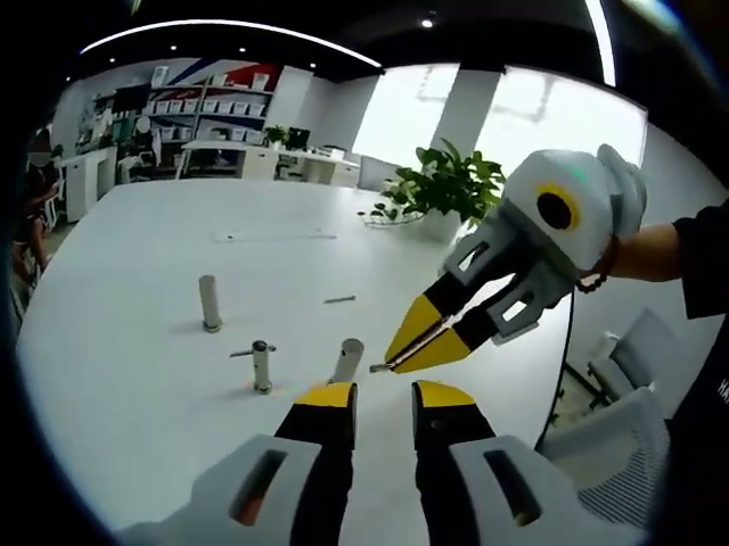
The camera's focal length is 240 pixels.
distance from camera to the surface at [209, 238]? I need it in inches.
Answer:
About 15.2 inches from the camera.
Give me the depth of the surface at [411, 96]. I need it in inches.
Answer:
Estimated at 118.0 inches.
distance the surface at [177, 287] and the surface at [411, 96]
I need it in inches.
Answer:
Approximately 159.0 inches.
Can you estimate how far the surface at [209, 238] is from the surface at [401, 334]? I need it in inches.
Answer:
About 17.2 inches apart.
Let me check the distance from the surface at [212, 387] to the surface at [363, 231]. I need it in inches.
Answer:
22.4 inches
